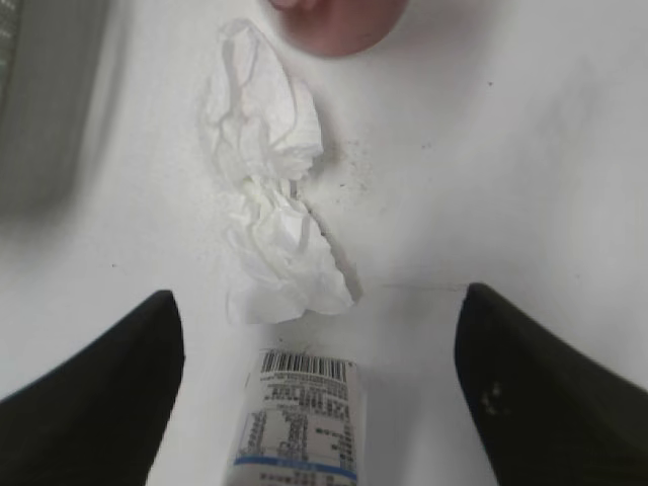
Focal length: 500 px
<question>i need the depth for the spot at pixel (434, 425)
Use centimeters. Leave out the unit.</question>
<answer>19.8</answer>
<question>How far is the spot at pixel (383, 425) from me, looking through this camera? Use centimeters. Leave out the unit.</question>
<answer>19.9</answer>
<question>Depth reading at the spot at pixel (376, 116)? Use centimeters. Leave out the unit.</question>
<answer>18.1</answer>
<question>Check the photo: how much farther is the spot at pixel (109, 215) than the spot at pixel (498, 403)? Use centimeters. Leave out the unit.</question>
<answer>9.1</answer>
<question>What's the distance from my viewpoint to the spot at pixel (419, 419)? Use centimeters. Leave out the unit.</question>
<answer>19.8</answer>
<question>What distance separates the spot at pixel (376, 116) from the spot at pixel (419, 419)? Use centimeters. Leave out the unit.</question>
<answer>11.9</answer>
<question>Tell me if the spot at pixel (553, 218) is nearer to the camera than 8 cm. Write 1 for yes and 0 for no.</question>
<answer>0</answer>
